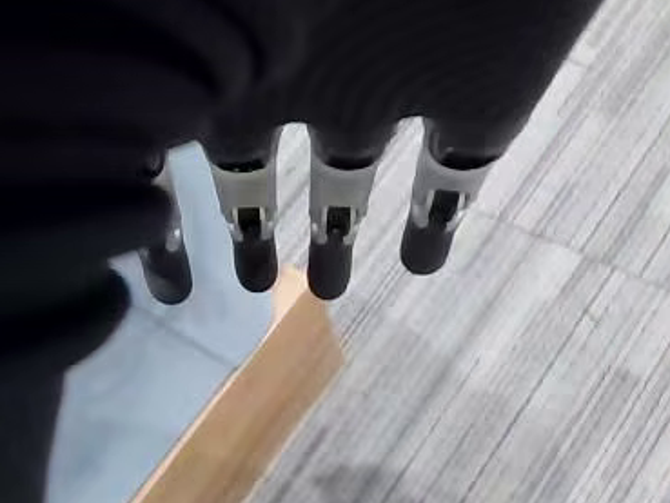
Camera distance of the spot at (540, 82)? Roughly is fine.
10 cm from the camera.
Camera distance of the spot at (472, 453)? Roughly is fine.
56 cm from the camera.
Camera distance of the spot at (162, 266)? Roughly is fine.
20 cm from the camera.
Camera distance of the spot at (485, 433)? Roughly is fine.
57 cm from the camera.
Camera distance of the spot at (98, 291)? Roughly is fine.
7 cm from the camera.
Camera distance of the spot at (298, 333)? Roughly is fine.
51 cm from the camera.
